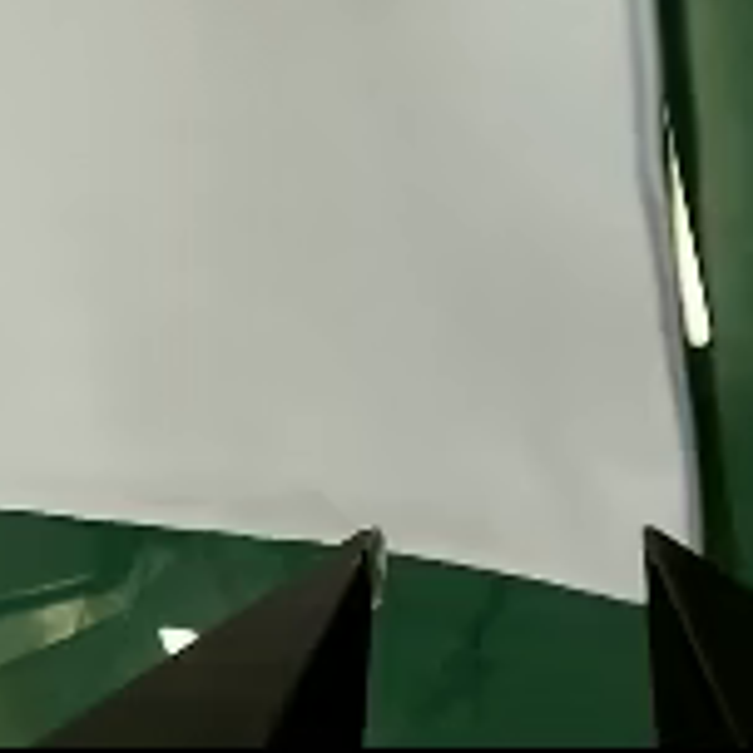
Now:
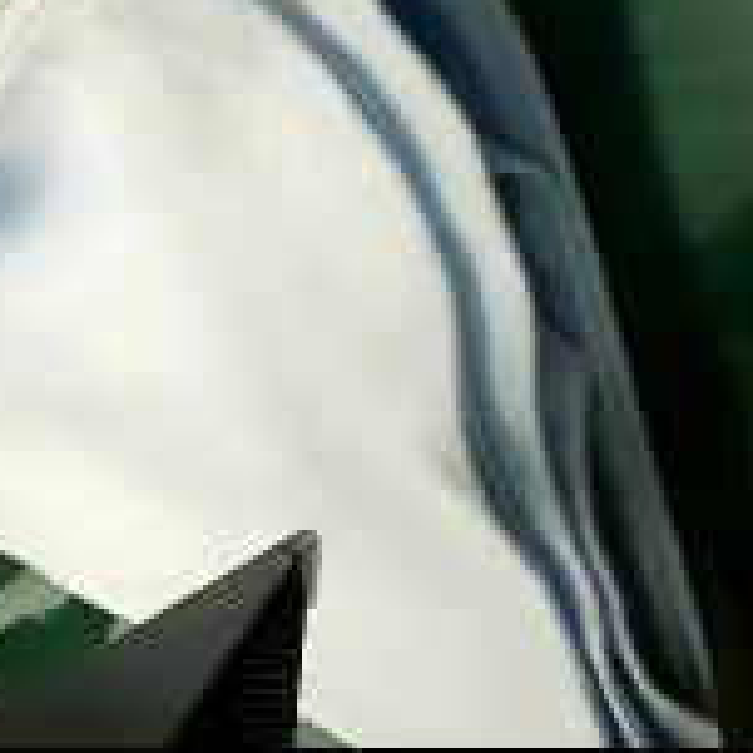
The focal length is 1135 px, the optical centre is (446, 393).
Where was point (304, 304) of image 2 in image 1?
out of view
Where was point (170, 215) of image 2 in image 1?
out of view
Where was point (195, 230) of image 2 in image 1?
out of view
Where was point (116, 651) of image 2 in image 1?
on the gripper
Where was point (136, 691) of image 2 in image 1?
on the gripper
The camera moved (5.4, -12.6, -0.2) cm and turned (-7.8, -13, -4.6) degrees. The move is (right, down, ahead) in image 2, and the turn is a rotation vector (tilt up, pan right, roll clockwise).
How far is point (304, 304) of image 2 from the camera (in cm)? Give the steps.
Match in image 1: out of view, so can't triangulate
Depth: about 19.0 cm
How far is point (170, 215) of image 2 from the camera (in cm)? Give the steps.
Match in image 1: out of view, so can't triangulate
Depth: about 19.8 cm
